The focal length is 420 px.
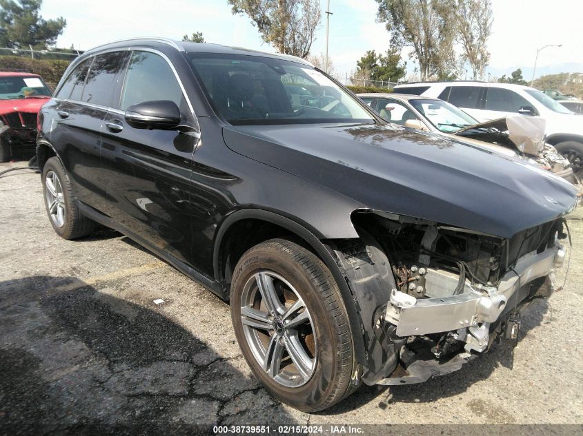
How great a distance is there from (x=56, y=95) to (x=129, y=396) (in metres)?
3.57

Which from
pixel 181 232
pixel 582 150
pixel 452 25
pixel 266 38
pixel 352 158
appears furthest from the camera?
pixel 452 25

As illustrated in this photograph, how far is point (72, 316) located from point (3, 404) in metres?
0.93

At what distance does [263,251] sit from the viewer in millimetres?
2162

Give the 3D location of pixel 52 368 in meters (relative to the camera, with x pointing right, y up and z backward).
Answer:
(-1.41, -0.89, -2.49)

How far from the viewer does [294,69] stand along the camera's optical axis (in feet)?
11.4

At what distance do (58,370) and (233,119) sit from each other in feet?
5.95

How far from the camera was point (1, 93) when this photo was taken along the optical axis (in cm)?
910

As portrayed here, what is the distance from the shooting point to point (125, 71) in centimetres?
341

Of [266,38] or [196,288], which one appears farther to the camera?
[266,38]

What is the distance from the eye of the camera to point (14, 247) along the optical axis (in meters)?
4.35

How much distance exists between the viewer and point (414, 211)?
5.75ft

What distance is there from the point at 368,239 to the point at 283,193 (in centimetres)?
46

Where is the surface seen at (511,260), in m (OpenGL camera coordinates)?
(1.09, -0.21, -2.09)

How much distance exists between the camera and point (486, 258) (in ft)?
6.35

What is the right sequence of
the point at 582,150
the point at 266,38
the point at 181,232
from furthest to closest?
the point at 266,38, the point at 582,150, the point at 181,232

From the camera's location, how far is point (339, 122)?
3.07m

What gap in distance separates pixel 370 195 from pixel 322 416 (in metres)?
1.20

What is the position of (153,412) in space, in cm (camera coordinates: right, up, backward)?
(-71, -100, -218)

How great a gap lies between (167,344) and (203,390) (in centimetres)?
55

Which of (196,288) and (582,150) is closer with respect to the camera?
(196,288)

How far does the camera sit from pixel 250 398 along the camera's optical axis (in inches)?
91.0

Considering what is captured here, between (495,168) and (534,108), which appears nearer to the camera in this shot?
(495,168)
